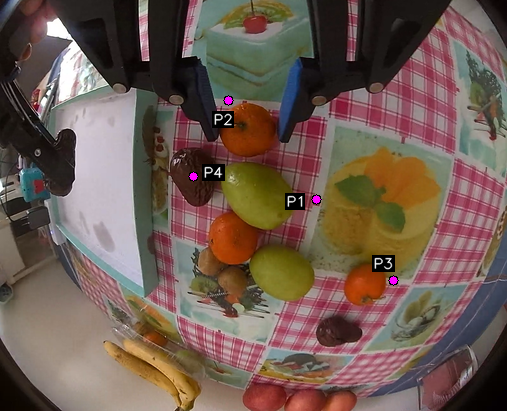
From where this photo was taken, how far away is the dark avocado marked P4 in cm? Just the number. 13.1
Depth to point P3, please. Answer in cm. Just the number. 12.8
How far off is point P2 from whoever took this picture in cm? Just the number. 13.9
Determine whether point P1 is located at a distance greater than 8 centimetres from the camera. yep
